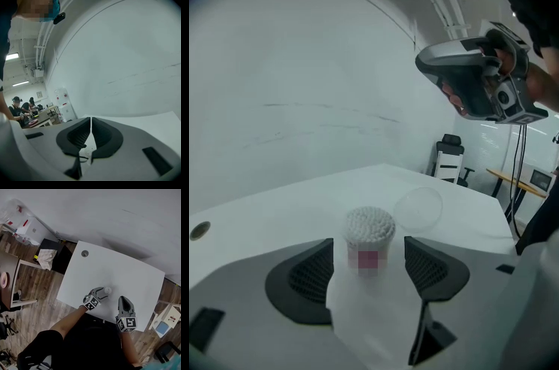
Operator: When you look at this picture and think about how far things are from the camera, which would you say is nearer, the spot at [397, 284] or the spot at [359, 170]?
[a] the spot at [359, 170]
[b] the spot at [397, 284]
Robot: b
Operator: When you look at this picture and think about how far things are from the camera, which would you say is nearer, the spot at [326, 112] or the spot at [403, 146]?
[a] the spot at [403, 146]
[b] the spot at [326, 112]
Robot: b
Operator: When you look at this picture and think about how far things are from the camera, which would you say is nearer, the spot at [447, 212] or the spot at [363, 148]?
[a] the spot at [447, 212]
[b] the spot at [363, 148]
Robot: a
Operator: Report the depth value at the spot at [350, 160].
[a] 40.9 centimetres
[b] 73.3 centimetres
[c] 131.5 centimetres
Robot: b
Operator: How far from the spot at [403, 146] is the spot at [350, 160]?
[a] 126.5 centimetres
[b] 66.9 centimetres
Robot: b
